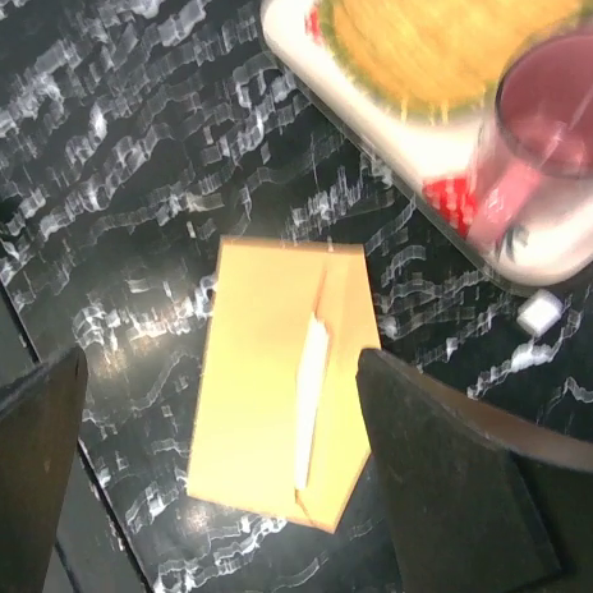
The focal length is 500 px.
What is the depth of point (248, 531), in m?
0.41
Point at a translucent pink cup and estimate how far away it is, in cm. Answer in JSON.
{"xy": [556, 133], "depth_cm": 31.6}
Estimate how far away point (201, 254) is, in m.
0.46
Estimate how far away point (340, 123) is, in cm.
41.9
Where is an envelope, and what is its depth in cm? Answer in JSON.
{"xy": [269, 280], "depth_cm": 43.3}
